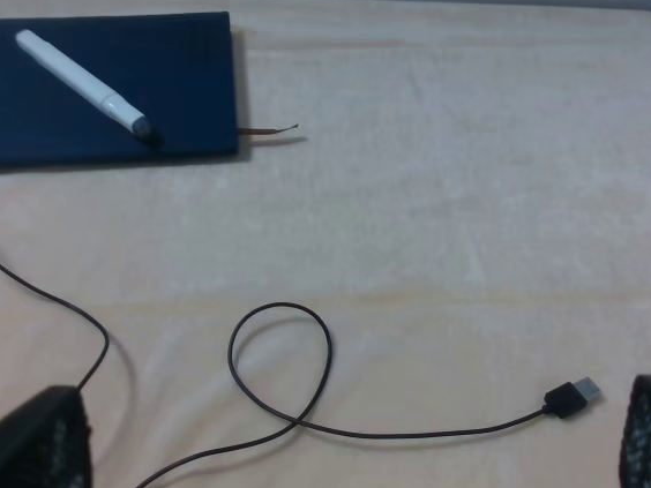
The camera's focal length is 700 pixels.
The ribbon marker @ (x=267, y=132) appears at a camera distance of 52.5 cm.
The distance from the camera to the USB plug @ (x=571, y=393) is 38.8 cm.
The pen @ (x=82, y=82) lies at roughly 51.3 cm from the camera.
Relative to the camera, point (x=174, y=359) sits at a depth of 40.5 cm.
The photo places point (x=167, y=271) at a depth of 44.4 cm.
